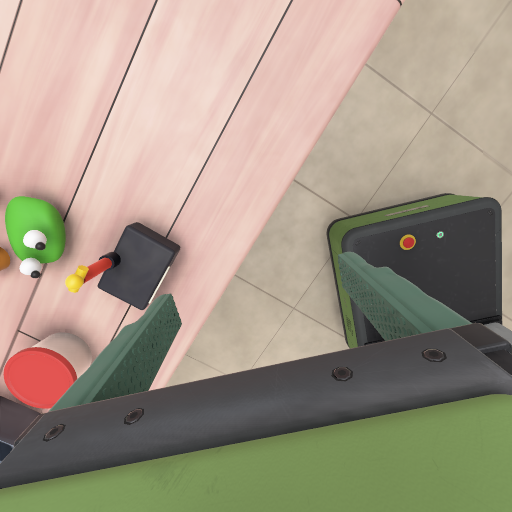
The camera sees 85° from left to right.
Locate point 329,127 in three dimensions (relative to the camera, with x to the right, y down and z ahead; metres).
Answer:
(0.267, -0.468, 1.010)

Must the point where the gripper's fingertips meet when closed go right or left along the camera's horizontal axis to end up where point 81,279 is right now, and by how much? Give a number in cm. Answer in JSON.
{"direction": "left", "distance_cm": 17.7}

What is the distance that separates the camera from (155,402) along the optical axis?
0.07 m

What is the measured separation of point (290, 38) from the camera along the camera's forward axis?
32.2 cm

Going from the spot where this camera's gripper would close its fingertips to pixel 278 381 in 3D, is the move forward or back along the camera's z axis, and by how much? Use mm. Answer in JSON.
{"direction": "back", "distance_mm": 118}

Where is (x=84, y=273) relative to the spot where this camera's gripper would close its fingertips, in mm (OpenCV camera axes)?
(-176, -5, 99)

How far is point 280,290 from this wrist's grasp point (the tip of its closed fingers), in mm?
1012

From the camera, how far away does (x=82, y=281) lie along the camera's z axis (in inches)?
11.10

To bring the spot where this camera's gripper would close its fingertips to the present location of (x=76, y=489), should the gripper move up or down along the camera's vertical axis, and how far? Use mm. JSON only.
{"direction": "down", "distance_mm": 20}

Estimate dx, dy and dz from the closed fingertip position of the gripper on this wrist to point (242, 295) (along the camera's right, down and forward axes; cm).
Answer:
(-5.9, 14.6, 100.5)

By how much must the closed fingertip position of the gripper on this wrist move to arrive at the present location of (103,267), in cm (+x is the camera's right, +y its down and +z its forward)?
(-17.8, -0.9, 13.9)

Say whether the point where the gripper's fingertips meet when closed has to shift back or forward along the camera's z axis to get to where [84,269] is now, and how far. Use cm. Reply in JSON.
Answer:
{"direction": "forward", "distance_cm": 9.9}

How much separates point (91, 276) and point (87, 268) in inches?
0.60

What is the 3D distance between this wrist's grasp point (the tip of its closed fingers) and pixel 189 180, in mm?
236

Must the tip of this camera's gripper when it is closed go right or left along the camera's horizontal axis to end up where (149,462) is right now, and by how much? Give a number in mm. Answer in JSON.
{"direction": "left", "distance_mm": 21}

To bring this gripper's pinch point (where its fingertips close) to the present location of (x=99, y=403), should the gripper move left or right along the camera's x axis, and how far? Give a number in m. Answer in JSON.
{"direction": "left", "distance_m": 0.043}

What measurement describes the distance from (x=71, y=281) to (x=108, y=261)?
6.5 centimetres

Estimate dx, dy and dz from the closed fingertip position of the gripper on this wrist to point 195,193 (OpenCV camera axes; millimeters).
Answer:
(-81, -106, 186)

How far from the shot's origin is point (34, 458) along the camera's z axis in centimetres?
6.2
